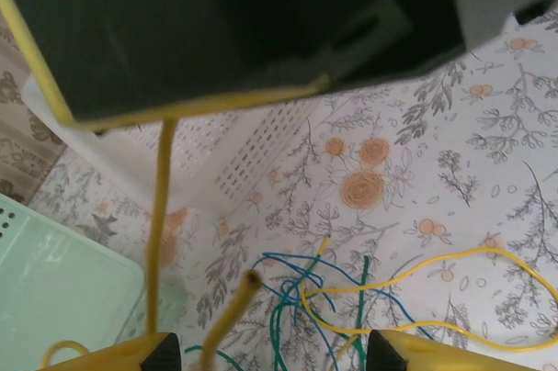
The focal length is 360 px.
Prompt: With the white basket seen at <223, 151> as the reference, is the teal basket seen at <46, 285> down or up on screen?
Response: down

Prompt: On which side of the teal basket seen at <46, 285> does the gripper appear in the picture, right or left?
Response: right

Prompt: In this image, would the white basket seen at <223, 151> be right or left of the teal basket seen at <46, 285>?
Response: right

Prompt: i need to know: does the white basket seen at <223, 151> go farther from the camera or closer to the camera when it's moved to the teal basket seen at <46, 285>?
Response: farther

